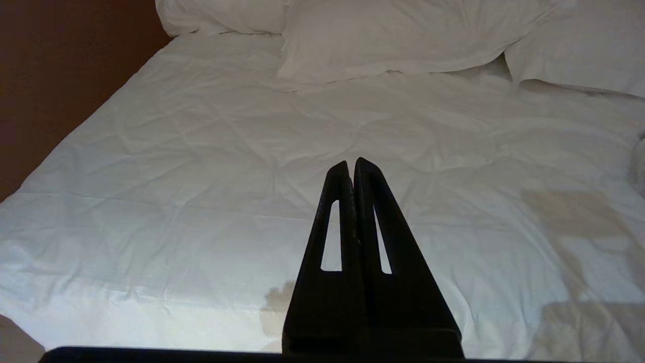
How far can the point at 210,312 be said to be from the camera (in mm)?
473

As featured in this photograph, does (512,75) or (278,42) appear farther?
(278,42)

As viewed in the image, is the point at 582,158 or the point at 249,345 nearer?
the point at 249,345

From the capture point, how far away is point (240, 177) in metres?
0.625

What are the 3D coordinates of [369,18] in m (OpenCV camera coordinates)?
(0.121, -0.443, 0.860)

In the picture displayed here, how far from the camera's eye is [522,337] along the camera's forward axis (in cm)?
44.1

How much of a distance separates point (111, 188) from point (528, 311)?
718 millimetres

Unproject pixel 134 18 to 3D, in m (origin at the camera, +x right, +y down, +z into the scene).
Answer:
(-1.149, -1.027, 1.987)

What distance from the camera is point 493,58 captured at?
870 mm

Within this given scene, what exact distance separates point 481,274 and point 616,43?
69.7 centimetres

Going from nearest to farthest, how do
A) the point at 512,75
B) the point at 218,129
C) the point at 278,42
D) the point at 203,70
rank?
the point at 218,129 → the point at 512,75 → the point at 203,70 → the point at 278,42

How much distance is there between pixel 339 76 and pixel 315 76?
64mm

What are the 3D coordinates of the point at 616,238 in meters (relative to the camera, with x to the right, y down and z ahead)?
(0.452, 0.080, 0.503)

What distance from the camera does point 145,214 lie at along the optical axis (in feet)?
1.860

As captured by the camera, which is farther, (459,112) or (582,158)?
(459,112)

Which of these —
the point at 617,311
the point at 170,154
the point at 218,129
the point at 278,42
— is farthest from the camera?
the point at 278,42

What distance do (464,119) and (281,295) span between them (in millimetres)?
562

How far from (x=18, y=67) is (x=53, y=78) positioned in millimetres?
148

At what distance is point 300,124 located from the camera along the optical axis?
0.752m

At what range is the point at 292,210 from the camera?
56.5cm

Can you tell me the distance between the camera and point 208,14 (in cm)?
107.2

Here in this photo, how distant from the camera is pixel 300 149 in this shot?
0.685 metres

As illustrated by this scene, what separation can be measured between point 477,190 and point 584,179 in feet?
0.673
